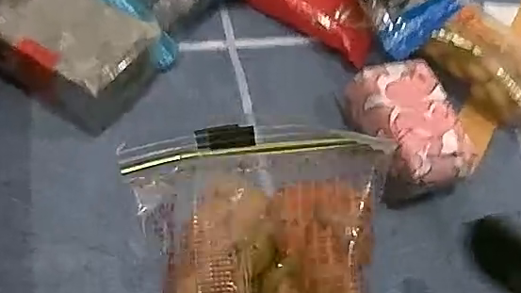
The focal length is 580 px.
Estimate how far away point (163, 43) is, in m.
0.212
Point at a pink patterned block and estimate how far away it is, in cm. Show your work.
Position in the image: (398, 102)
Endpoints: (373, 66), (444, 187)
Size in the image = sqrt((444 - 373)**2 + (187 - 66)**2) = 140 px
Actual size ~ 5.2 cm
Distance = focal length * actual size / size in the image = 580 * 5.2 / 140 = 21.5 cm
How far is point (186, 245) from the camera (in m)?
0.116
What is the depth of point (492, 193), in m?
0.228
